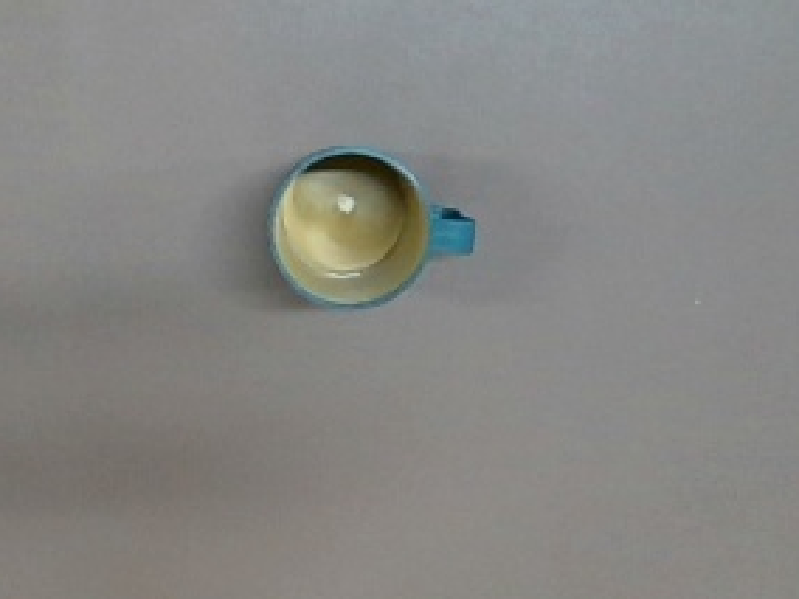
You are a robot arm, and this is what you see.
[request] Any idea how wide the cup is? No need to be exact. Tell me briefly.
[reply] roughly 9 centimeters
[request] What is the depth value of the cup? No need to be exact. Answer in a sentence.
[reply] I'd say 64 centimeters.
